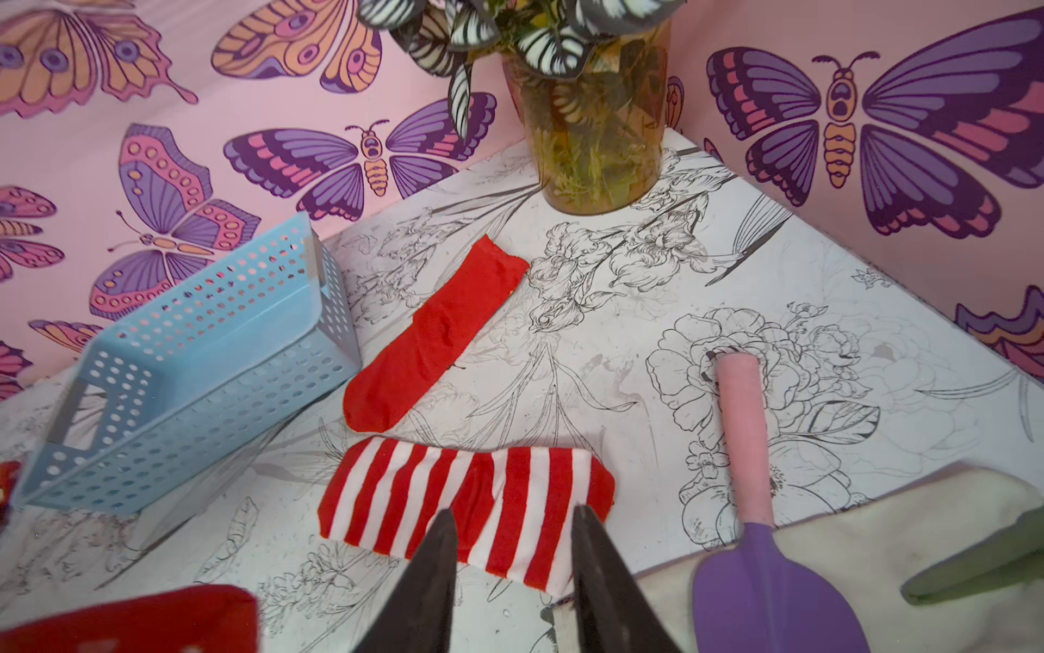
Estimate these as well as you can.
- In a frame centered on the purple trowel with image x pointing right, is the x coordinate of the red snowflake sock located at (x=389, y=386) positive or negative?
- Negative
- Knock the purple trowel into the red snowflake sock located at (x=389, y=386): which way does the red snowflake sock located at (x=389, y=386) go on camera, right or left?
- Left
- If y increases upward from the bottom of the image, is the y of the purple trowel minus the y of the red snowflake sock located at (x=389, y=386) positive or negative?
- Negative
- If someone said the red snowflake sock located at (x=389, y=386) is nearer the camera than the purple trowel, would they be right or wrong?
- Wrong
